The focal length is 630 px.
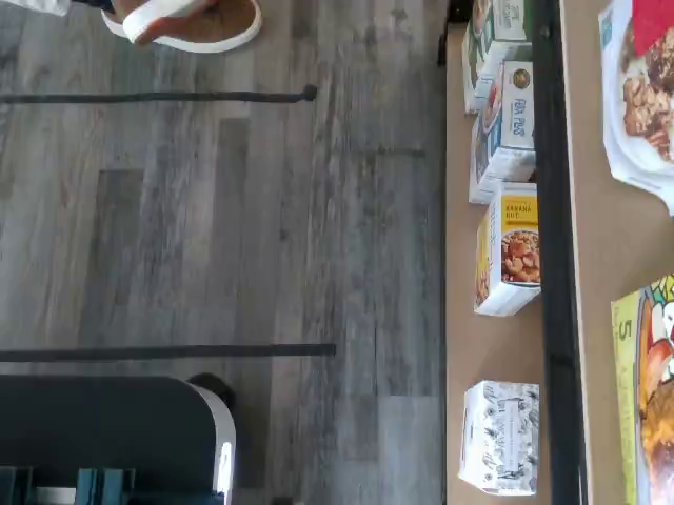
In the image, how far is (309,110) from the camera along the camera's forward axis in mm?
1138

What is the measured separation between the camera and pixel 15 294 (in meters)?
1.082

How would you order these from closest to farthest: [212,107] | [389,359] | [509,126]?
[509,126]
[389,359]
[212,107]

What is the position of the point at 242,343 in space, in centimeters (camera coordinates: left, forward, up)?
(16.9, 103.6, -13.0)

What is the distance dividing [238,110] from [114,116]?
225 mm

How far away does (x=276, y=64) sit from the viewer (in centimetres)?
116.9

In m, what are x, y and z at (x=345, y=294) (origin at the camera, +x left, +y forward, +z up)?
(0.000, 1.046, -0.049)

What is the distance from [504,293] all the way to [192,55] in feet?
2.438

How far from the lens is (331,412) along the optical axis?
3.285ft

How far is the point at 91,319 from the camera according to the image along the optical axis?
1062 millimetres

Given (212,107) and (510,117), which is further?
(212,107)

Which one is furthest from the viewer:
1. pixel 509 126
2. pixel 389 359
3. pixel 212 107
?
pixel 212 107

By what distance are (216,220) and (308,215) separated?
15.8 cm

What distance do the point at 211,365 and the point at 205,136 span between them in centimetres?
40.7

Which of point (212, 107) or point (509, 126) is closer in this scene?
point (509, 126)

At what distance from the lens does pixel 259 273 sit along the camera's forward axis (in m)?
1.062

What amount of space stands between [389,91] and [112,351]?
2.156ft

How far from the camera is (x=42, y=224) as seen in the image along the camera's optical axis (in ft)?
3.629

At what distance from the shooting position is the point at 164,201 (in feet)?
3.618

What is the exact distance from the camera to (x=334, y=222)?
1078 millimetres

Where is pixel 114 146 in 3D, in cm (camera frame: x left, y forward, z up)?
(41.3, 113.7, 20.9)

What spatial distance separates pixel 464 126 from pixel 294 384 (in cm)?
50.3
